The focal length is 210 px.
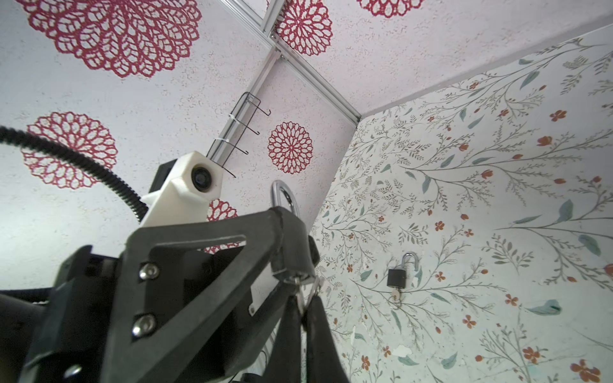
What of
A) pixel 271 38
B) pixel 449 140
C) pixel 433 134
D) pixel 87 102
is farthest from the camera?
pixel 271 38

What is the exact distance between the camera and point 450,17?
17.09 inches

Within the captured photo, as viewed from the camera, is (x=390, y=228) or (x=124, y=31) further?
(x=124, y=31)

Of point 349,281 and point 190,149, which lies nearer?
point 349,281

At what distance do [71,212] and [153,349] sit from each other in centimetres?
65.6

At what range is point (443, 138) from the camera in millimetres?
448

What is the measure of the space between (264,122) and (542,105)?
0.632 metres

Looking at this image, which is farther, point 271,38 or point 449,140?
point 271,38

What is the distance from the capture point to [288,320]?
0.077 metres

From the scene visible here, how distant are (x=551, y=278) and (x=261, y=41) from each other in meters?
0.814

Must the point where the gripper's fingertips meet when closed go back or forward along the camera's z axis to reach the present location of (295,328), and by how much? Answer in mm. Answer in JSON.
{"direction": "back", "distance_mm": 21}

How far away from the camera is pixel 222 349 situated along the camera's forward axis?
0.395 ft

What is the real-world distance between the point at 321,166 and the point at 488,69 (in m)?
0.509

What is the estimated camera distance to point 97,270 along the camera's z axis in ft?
0.351

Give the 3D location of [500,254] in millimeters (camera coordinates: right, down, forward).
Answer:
(260, 85, 284)

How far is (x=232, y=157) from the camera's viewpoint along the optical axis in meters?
0.667

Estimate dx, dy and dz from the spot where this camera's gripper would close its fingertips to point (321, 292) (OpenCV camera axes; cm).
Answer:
(4.2, 19.3, 43.0)

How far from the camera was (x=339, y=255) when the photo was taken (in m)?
0.539

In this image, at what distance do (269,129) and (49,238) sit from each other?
597mm

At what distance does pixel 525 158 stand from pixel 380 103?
0.487 m

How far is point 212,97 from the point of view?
0.636m

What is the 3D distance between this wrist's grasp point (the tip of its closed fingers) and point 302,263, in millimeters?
18

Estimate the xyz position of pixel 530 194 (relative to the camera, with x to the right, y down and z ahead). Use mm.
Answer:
(304, 10, 289)

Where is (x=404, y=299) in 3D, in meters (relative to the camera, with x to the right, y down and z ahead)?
(0.166, 0.178, 0.358)

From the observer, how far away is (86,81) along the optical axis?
1.681 ft

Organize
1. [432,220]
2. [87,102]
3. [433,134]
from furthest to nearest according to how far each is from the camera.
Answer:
[87,102]
[433,134]
[432,220]

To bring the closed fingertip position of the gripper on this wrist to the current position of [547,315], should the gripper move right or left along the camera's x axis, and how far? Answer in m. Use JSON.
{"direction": "right", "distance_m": 0.261}
